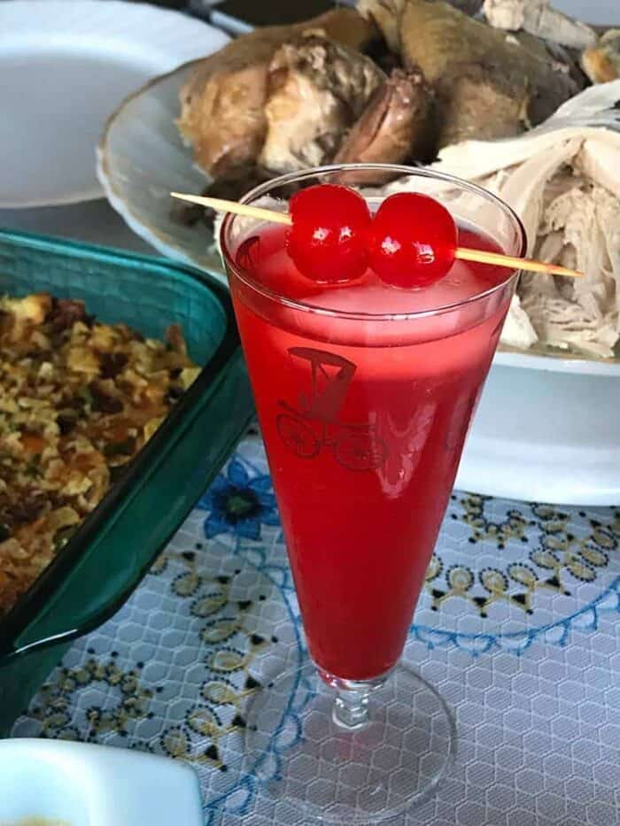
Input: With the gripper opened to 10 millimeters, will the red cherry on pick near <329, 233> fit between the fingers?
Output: No.
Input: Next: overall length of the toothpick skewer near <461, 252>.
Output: Approx. 85 millimeters.
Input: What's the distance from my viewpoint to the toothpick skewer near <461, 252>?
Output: Approx. 327 millimeters.
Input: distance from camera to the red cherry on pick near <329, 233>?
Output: Approx. 325 millimeters.
